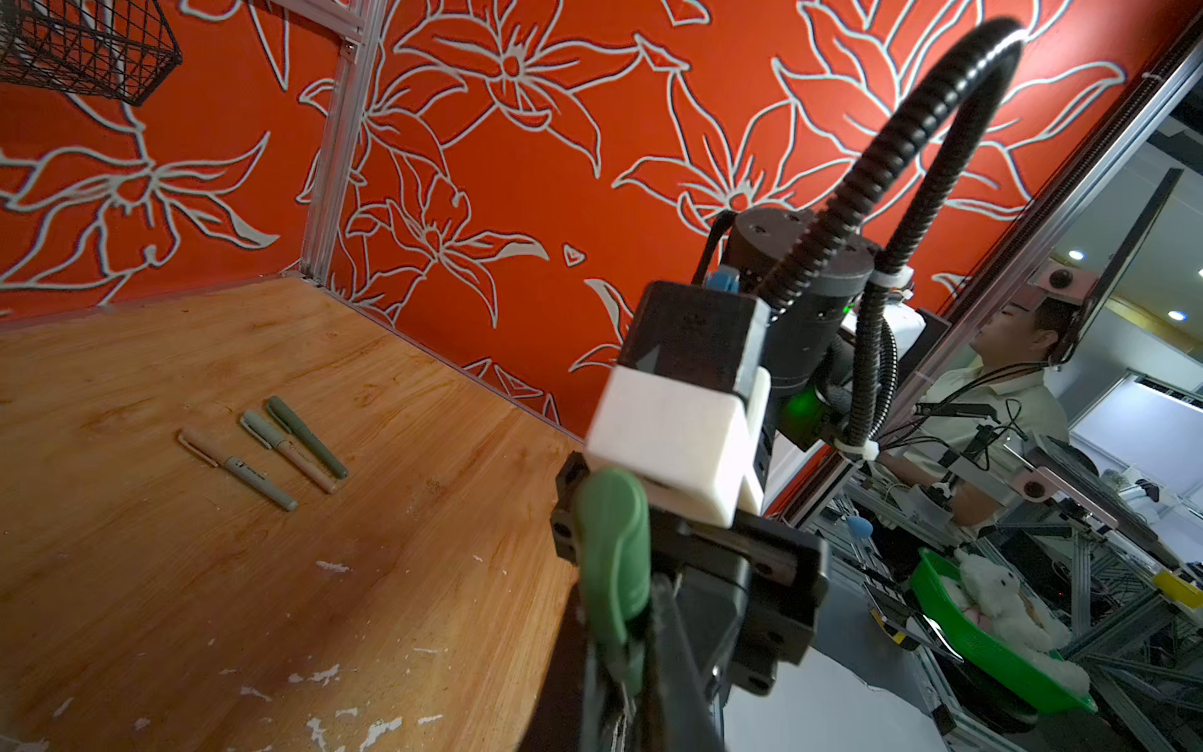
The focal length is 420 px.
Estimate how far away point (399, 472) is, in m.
0.509
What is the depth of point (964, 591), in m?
1.092
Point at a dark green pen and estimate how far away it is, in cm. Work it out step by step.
Position in the image: (277, 408)
Edges: (268, 399), (345, 477)
Size in pixels = √((345 - 268)² + (477 - 399)²) = 110 px
Physical size ≈ 12.8 cm
Depth = focal length × physical size / size in pixels = 420 × 12.8 / 110 = 48.9 cm
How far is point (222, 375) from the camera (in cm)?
49.4
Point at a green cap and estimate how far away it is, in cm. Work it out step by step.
Position in the image: (608, 609)
Edges: (579, 578), (649, 574)
Size in pixels = √((649 - 579)² + (578 - 574)²) = 70 px
Physical size ≈ 1.2 cm
Depth = focal length × physical size / size in pixels = 420 × 1.2 / 70 = 7.2 cm
